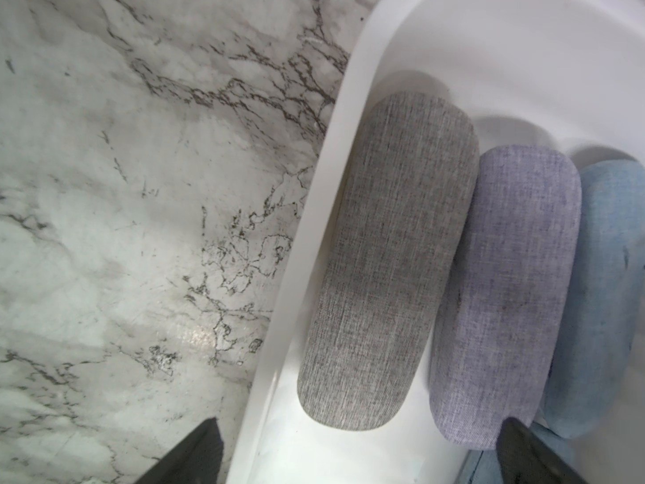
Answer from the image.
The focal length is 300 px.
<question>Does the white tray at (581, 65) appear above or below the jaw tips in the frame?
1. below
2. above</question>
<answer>2</answer>
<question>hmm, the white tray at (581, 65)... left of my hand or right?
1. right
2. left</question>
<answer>1</answer>
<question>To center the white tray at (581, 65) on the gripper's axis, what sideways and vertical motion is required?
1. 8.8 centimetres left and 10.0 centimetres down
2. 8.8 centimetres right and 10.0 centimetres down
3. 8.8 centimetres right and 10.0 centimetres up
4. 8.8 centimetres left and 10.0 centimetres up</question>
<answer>3</answer>
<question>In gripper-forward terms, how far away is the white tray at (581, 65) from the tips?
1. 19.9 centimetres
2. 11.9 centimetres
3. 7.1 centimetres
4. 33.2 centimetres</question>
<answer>3</answer>
